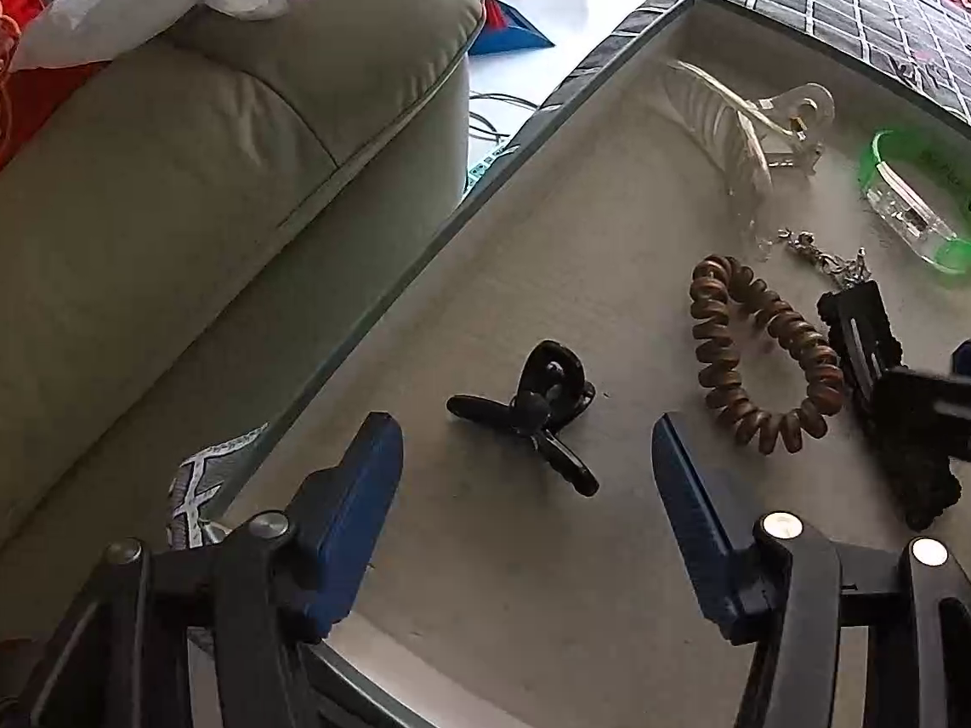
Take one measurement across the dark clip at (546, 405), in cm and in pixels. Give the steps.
True size ≈ 2.3 cm
Endpoints: (526, 439), (577, 357)
Size in the image = √((577 − 526)² + (439 − 357)²) = 97 px
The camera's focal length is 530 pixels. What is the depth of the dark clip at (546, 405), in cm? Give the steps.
Depth = focal length × true size / size in the image = 530 × 2.3 / 97 = 12.6 cm
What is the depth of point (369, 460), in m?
0.091
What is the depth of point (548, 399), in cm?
12.6
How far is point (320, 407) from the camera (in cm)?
11.2
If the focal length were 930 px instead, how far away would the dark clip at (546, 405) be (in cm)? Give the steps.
Depth = focal length × true size / size in the image = 930 × 2.3 / 97 = 22.1 cm
